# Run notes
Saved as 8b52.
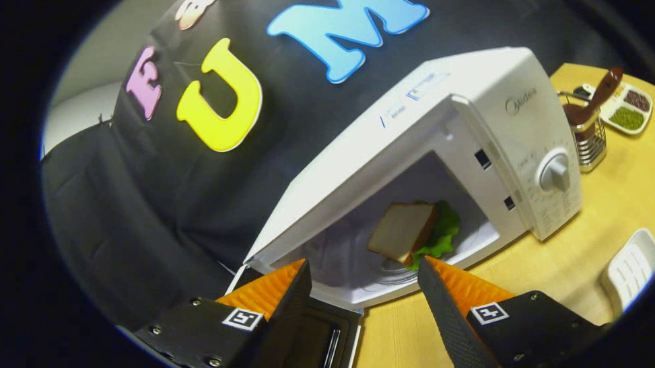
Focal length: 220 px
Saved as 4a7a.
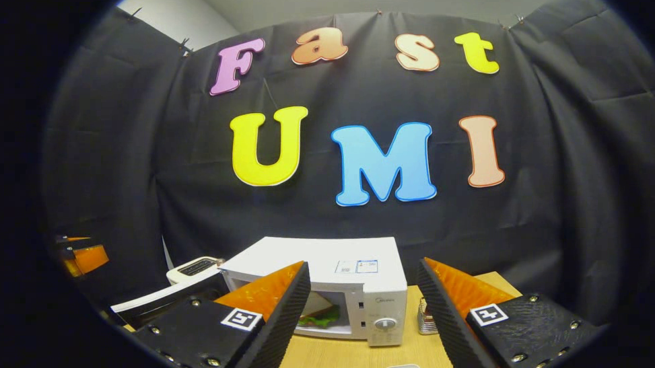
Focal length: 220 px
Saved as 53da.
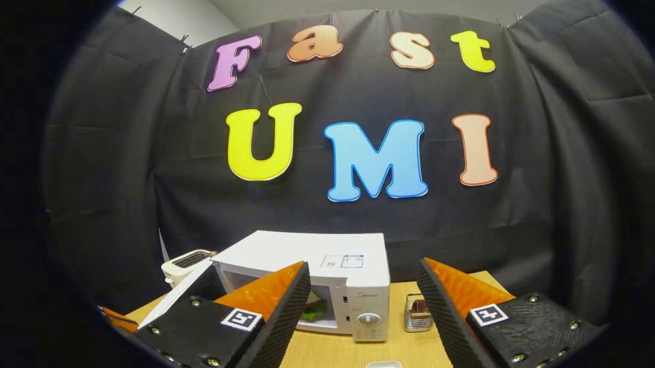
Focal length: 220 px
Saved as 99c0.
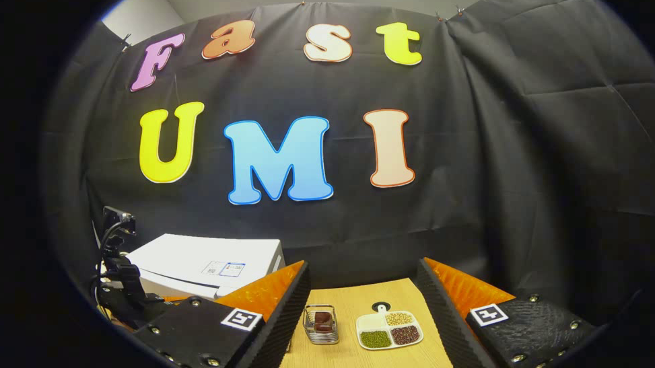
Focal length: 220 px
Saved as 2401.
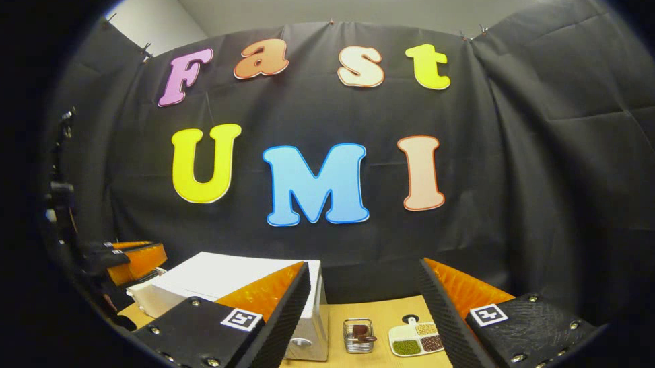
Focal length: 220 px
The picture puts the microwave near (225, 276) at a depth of 46.0 centimeters.
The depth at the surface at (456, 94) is 70.2 centimeters.
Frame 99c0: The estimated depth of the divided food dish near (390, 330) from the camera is 39.7 centimeters.
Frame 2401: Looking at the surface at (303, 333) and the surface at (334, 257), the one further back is the surface at (334, 257).
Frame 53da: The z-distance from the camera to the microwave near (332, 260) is 45.2 centimeters.
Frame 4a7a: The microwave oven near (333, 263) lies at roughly 44.9 centimeters from the camera.
